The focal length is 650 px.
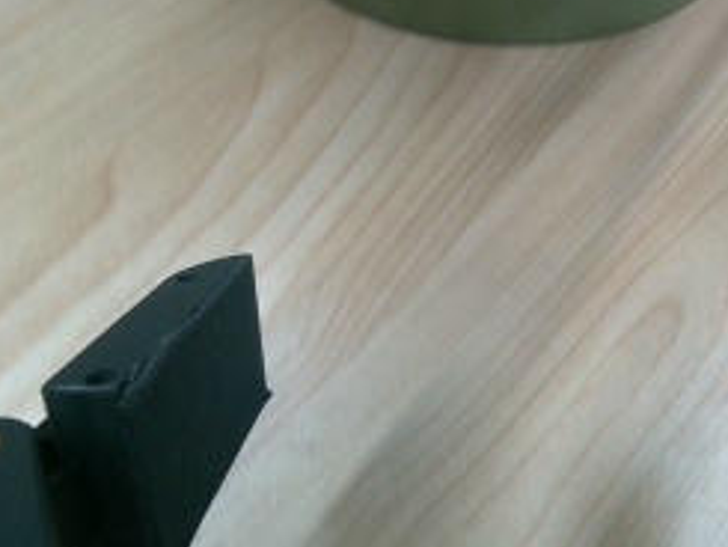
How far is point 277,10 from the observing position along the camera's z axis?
0.20m

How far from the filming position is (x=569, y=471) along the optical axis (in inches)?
4.64

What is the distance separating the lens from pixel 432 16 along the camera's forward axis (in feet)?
0.57

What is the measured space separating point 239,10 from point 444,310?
12.0 centimetres

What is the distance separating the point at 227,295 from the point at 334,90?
0.10 metres

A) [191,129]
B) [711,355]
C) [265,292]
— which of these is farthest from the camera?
[191,129]

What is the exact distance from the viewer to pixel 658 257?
5.49 inches

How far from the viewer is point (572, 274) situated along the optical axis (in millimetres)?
140

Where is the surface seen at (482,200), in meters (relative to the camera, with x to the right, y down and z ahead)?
(0.029, -0.018, 0.154)

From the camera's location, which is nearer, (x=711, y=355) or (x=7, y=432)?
(x=7, y=432)

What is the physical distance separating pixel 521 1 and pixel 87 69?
4.79 inches

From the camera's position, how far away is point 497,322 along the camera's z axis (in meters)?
0.14

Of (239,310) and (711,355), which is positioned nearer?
(239,310)

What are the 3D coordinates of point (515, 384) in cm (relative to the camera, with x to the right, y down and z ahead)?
(3.1, 2.3, 12.9)

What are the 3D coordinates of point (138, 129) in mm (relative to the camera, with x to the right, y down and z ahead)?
(-58, -38, 179)

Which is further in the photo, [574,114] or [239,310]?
[574,114]

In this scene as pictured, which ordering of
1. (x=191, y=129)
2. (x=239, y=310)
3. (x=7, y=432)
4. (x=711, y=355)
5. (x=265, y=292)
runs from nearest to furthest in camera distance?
(x=7, y=432), (x=239, y=310), (x=711, y=355), (x=265, y=292), (x=191, y=129)

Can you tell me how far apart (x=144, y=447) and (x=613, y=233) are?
11.3 cm

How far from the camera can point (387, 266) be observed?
147 millimetres

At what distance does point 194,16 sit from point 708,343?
17.0cm

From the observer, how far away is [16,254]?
16.2cm

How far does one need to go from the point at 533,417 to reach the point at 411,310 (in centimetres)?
3.5

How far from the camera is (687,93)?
16.5cm
